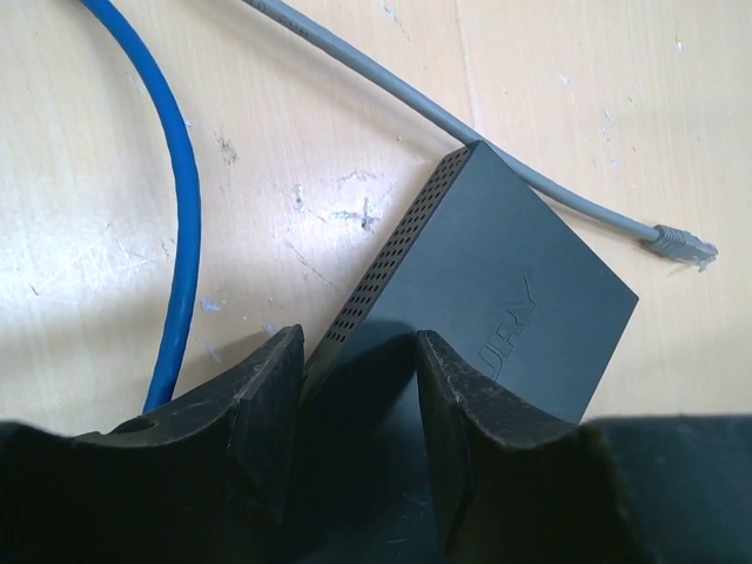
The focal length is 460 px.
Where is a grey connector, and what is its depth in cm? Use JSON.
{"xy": [675, 243], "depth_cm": 22.3}
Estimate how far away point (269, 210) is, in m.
0.156
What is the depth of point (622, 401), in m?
0.220
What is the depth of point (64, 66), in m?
0.134
